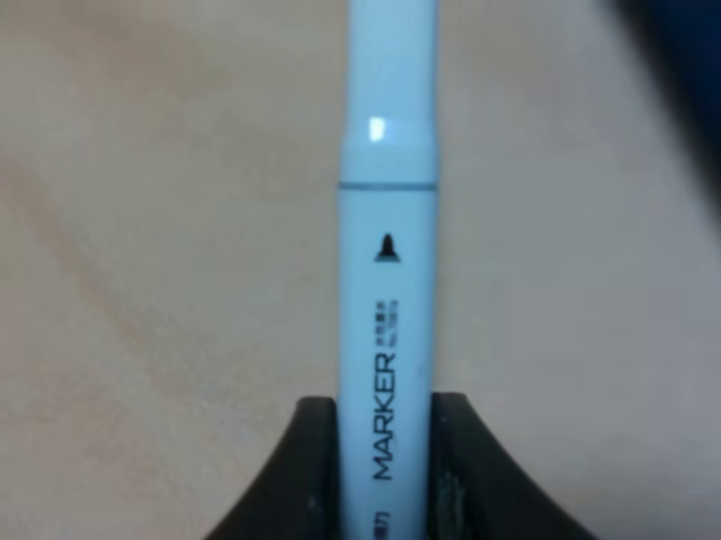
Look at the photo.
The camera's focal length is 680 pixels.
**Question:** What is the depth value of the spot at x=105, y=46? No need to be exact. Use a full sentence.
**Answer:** The spot at x=105, y=46 has a depth from the camera of 0.12 m.

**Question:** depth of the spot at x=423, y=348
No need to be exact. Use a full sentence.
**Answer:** From the look of it, the spot at x=423, y=348 is 0.10 m from the camera.

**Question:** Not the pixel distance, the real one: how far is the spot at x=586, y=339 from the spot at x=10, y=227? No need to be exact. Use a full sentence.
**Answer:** The distance of the spot at x=586, y=339 from the spot at x=10, y=227 is about 0.12 m.

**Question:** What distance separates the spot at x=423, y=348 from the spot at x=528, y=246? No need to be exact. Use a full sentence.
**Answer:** The vector from the spot at x=423, y=348 to the spot at x=528, y=246 has a length of 0.05 m.

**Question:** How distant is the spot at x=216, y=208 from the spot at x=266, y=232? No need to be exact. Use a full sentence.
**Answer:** Between the spot at x=266, y=232 and the spot at x=216, y=208, the distance is 0.01 m.

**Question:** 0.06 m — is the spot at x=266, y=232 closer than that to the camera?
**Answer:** no

